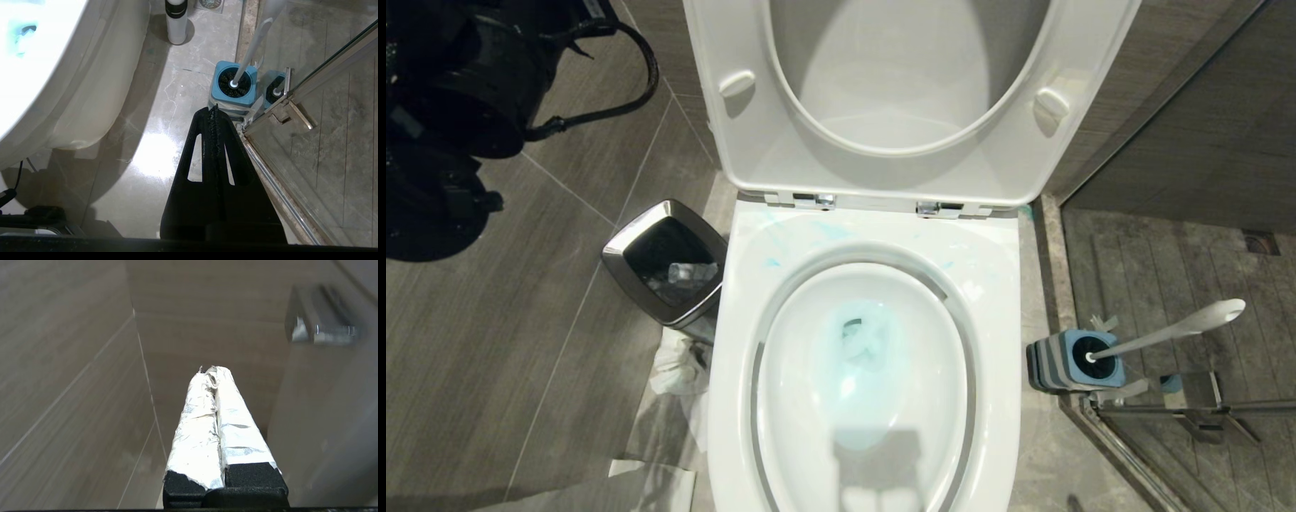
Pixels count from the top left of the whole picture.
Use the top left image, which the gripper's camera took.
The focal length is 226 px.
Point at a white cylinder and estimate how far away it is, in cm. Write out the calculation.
Pixel: (177, 21)
Edges: (166, 22), (187, 22)
Size in pixels = 187 - 166 = 21 px
True size ~ 6.0 cm
Distance = focal length * true size / size in pixels = 226 * 6.0 / 21 = 64.6 cm
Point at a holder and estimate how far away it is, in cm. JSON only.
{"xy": [234, 84], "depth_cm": 53.2}
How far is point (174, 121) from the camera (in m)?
0.683
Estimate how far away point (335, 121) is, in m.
0.303
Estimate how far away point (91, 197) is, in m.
0.621
